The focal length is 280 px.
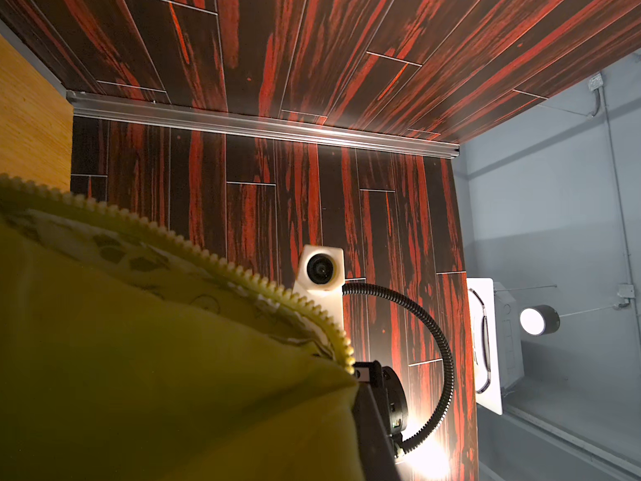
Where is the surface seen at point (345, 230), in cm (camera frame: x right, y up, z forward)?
(7.2, 2.4, 73.3)

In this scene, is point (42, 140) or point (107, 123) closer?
point (42, 140)

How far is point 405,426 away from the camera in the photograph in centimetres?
26.6

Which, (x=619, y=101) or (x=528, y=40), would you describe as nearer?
(x=528, y=40)

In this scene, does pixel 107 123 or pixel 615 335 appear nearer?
pixel 107 123

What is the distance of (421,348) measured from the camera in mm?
746

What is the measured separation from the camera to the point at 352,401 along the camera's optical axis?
86 mm

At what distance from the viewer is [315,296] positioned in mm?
209

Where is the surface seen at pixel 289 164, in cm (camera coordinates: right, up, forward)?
(-7.3, 17.8, 71.8)

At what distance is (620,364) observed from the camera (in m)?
1.80

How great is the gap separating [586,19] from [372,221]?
0.52m

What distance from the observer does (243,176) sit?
0.69m

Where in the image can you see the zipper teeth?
(212, 260)

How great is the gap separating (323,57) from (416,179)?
0.45 m

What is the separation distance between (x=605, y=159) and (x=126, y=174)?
2.91m

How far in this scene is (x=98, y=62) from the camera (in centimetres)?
51.2

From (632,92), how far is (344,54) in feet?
8.72

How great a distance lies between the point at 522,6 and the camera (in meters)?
0.37
